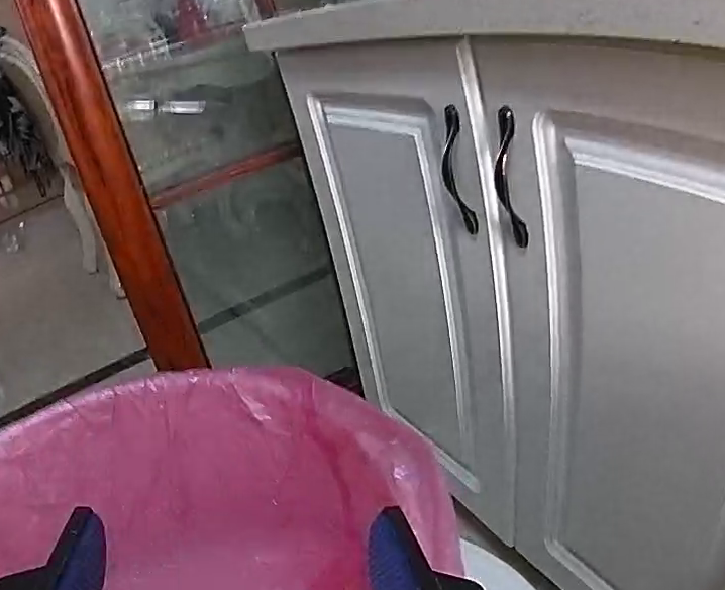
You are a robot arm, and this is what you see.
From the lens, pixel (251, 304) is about 111 cm away.
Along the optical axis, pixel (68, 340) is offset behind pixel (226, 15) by 99 cm.
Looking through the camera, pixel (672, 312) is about 44 cm away.
